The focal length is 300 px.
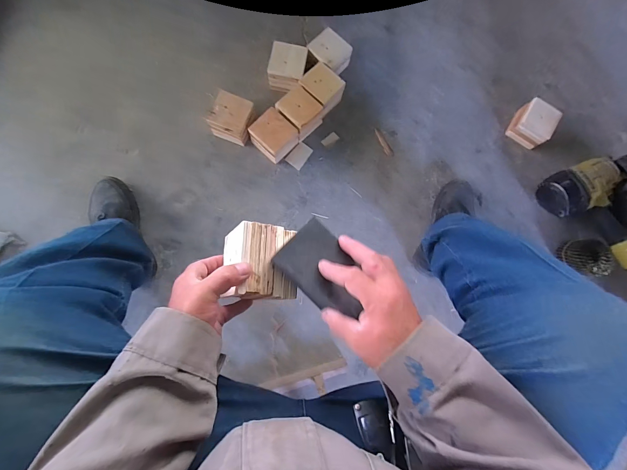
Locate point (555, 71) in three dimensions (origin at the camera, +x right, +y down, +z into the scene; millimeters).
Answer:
(729, -492, 919)

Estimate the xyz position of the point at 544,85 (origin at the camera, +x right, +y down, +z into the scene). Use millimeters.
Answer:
(715, -461, 943)

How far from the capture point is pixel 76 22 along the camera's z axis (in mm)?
922

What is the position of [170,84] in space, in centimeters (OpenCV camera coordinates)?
(-38.9, -40.8, 82.8)

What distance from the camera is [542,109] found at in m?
0.824

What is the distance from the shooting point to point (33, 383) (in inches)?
10.89

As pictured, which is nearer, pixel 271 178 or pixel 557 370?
pixel 557 370

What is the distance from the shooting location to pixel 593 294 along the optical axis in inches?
13.78

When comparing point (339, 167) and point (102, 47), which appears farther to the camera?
point (102, 47)

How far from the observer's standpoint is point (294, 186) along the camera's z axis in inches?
32.66

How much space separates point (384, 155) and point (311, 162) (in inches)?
8.08

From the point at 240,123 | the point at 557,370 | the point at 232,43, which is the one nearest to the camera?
the point at 557,370

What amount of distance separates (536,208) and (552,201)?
0.069 metres

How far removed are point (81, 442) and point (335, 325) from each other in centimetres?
25.3

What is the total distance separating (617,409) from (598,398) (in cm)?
1.7

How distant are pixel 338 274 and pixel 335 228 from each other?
461mm

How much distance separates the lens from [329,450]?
0.225 metres

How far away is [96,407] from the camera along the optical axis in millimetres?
282

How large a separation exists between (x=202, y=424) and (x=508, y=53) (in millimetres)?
1234

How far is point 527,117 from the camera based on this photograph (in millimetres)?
834

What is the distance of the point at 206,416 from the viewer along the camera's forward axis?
31.1 centimetres

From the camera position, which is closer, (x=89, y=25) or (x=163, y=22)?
(x=163, y=22)

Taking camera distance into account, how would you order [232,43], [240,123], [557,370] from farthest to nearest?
[232,43]
[240,123]
[557,370]
